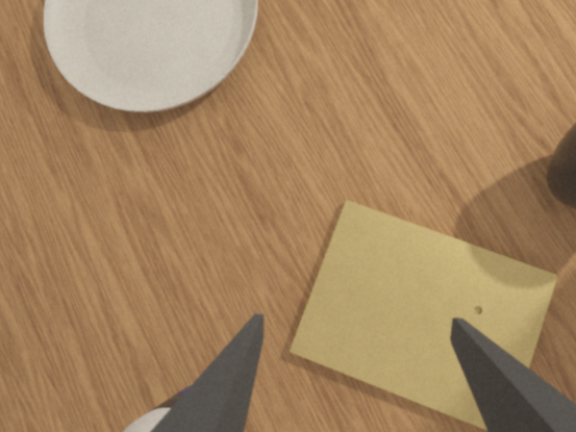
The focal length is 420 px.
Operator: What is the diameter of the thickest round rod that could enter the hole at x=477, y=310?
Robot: Approx. 0.6 cm.
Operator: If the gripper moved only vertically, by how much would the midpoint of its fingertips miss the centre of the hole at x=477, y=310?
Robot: Approx. 9.3 cm.
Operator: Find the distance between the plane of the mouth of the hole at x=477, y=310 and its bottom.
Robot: Approx. 0.3 cm.
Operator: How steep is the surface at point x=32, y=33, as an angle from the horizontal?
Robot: Approx. 0°.
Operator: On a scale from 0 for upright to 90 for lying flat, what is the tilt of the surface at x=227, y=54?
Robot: Approx. 72°.
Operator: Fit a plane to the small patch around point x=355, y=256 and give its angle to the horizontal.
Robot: Approx. 0°.
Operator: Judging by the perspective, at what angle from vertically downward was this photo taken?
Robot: Approx. 12°.
